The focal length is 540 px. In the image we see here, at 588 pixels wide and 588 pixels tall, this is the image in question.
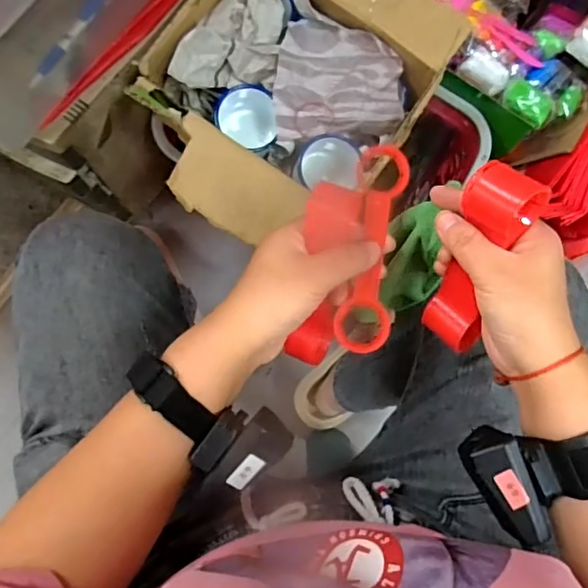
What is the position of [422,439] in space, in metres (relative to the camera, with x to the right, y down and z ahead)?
(0.116, 0.130, 0.489)

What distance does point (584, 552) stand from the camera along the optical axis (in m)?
0.323

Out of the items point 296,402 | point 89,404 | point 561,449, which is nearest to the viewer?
point 561,449

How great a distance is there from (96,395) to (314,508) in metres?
0.189

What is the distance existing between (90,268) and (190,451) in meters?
0.191

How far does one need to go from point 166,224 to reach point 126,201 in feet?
0.272

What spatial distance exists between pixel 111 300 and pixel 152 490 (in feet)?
0.573

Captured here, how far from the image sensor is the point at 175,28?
57.0 cm

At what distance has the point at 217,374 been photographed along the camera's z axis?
13.35 inches

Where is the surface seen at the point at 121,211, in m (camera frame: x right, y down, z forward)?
(-0.283, -0.137, 0.888)

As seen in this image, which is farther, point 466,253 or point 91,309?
point 91,309

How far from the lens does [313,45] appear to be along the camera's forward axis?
0.608 metres

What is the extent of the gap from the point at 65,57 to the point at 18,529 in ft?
1.616

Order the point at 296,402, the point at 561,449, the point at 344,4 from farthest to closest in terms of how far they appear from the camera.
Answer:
the point at 296,402, the point at 344,4, the point at 561,449

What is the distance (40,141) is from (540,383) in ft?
1.886

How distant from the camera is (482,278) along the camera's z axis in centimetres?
34.1

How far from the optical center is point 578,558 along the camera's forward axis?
326 mm

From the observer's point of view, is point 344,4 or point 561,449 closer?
point 561,449

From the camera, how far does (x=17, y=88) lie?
56.6 centimetres

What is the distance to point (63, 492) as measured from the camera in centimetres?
31.5

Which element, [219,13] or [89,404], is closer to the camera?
[89,404]

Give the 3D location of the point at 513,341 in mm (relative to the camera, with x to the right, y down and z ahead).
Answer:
(137, 29, 333)

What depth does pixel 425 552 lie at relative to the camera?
271 millimetres
